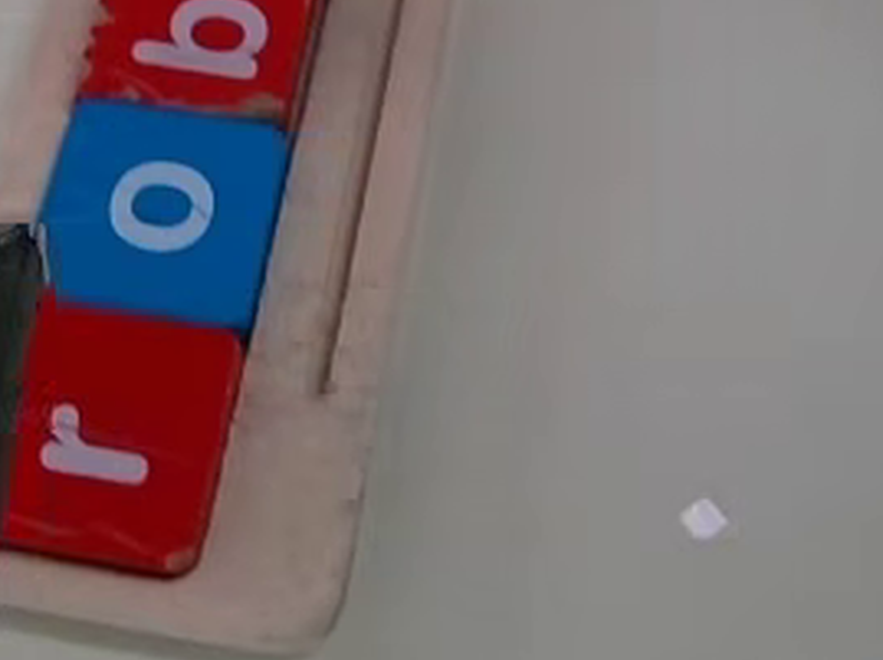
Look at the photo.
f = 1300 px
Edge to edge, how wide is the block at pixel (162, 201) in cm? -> About 3.1cm.
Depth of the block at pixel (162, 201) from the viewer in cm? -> About 17.8cm.
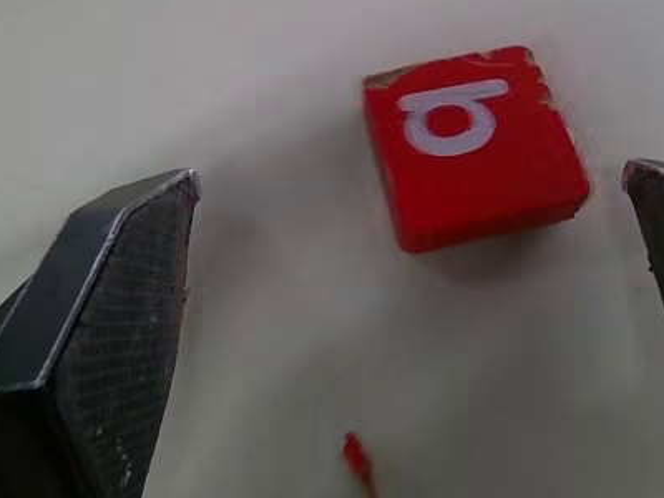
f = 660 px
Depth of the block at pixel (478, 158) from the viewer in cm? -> About 10.2cm.
